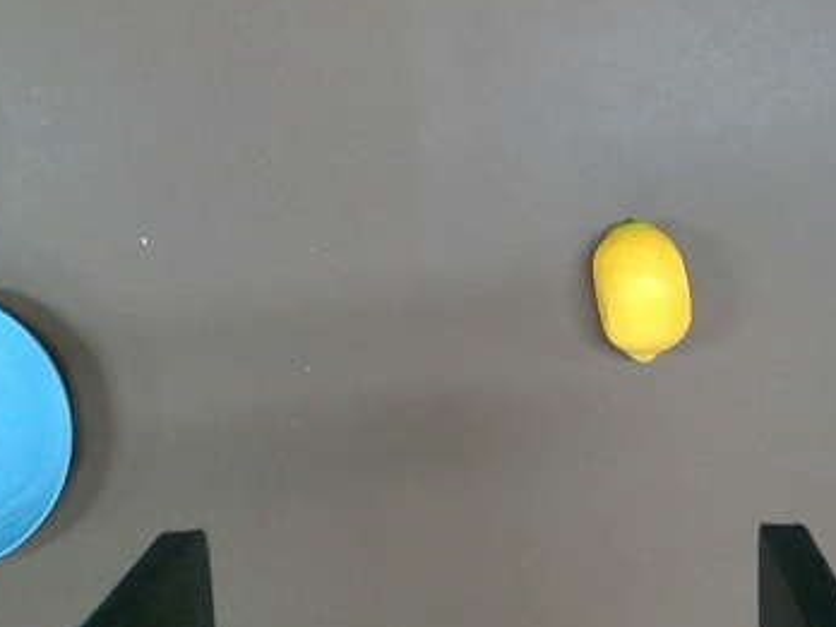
1. Planning a pinch grasp on the lemon: how wide is it? Answer in mm. No need to be exact.
60
2. Okay, and how long is the lemon? Answer in mm. No need to be exact.
86
3. Tell me the distance from the viewpoint to the lemon. Answer in mm. No need to be exact.
590
